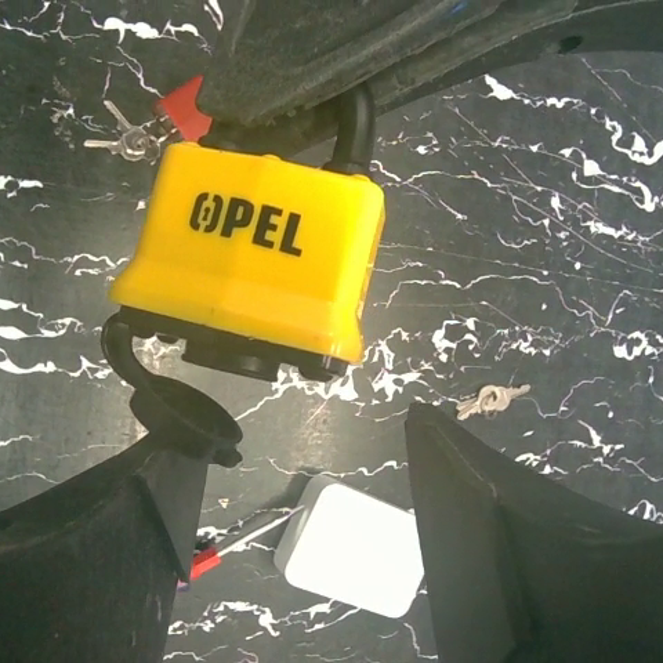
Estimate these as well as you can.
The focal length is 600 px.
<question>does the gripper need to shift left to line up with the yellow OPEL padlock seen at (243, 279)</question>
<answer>Yes</answer>
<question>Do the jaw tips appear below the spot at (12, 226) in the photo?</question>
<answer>Yes</answer>
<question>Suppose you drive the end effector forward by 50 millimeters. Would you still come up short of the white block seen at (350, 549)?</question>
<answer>Yes</answer>
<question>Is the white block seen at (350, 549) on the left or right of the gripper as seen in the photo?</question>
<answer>Right</answer>
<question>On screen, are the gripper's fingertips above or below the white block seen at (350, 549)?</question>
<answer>Above</answer>
